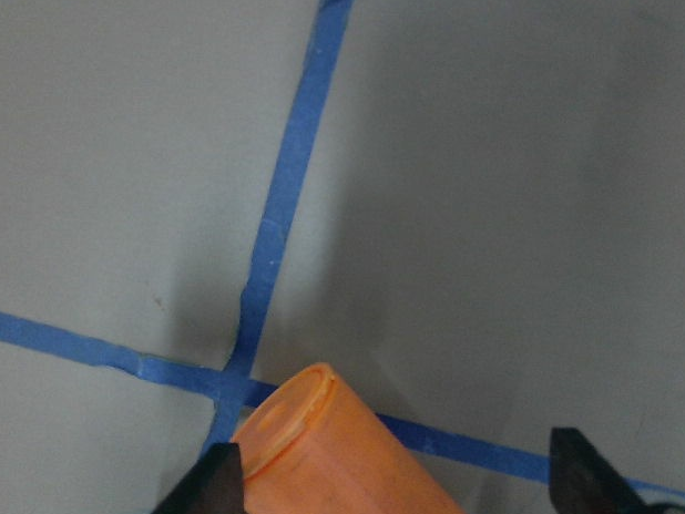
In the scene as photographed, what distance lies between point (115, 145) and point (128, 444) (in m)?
0.10

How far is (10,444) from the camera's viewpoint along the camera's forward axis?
7.17 inches

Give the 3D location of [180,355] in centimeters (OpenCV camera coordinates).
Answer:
(-5.6, 3.4, 17.7)

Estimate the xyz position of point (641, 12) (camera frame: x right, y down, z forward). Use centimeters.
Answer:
(9.4, -7.7, 16.0)

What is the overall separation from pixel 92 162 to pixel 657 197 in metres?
0.19

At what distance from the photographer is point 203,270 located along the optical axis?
0.17 metres

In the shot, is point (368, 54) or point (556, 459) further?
point (368, 54)

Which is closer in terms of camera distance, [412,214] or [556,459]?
[556,459]

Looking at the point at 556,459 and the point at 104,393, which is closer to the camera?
the point at 556,459

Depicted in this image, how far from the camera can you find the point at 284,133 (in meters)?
0.17

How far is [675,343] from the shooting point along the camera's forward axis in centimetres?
17.7

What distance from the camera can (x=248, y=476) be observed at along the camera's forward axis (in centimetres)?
14.0

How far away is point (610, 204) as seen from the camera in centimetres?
16.9

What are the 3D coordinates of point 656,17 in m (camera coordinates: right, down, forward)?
(0.099, -0.076, 0.160)

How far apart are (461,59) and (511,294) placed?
0.08 m

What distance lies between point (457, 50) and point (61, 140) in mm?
130

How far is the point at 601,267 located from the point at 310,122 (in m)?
0.11

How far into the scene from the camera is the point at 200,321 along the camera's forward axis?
0.17 metres

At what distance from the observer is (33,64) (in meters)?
0.16

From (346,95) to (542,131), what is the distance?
0.06 m

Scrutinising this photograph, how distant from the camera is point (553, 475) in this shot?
0.461 feet
